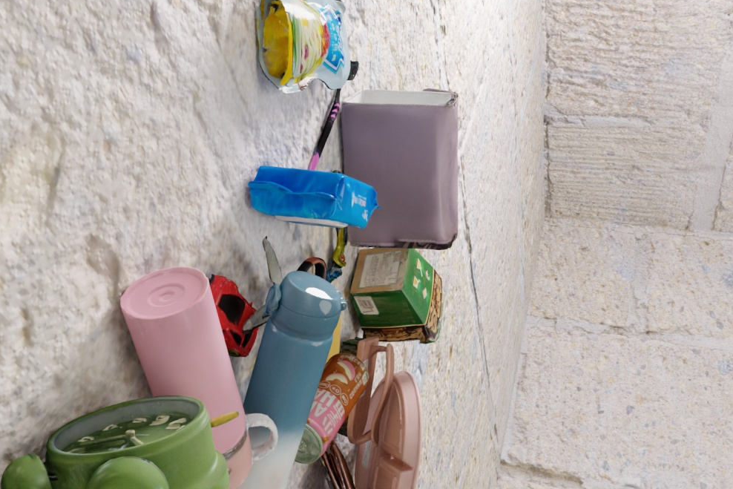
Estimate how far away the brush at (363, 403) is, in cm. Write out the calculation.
Opposite edges: (376, 338), (363, 443)
Physical span parallel to the image plane ≈ 14.5 cm
Span in pixels = sqrt((376 - 363)^2 + (443 - 338)^2) = 106 px
Focal length ≈ 680 px
Distance from the camera = focal length * physical span / span in pixels = 680 * 14.5 / 106 = 93.0 cm
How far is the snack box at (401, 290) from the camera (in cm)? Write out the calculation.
Opposite edges: (395, 248), (395, 341)
Physical span parallel to the image plane ≈ 13.0 cm
Span in pixels = 341 - 248 = 93 px
Distance from the camera = focal length * physical span / span in pixels = 680 * 13.0 / 93 = 95.1 cm
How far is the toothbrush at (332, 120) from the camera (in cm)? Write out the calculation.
Opposite edges: (355, 61), (308, 169)
Physical span parallel to the image plane ≈ 14.0 cm
Span in pixels = sqrt((355 - 308)^2 + (169 - 61)^2) = 118 px
Distance from the camera = focal length * physical span / span in pixels = 680 * 14.0 / 118 = 80.7 cm
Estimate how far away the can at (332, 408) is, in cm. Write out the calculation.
Opposite edges: (353, 354), (305, 464)
Physical span parallel to the image plane ≈ 13.9 cm
Span in pixels = sqrt((353 - 305)^2 + (464 - 354)^2) = 120 px
Distance from the camera = focal length * physical span / span in pixels = 680 * 13.9 / 120 = 78.8 cm
